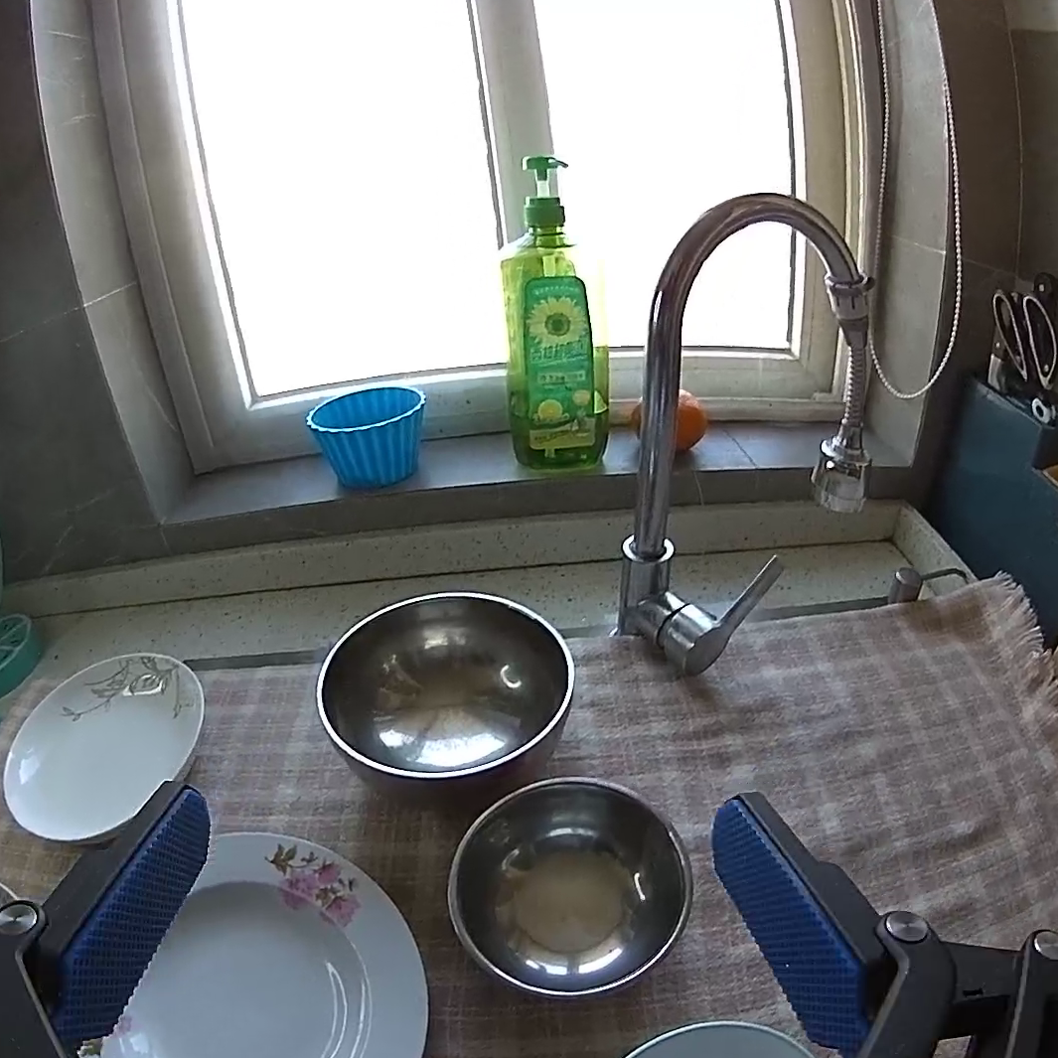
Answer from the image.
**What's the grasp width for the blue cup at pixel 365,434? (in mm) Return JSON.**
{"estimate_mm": 94}

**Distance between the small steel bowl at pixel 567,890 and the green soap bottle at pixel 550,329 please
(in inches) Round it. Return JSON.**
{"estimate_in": 16}

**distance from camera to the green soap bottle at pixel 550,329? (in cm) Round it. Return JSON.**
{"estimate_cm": 46}

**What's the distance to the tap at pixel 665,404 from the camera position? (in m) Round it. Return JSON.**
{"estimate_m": 0.34}

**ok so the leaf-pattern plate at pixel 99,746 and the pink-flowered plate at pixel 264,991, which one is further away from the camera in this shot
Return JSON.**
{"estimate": "leaf-pattern plate"}

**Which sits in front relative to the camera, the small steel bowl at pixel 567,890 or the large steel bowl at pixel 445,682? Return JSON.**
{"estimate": "small steel bowl"}

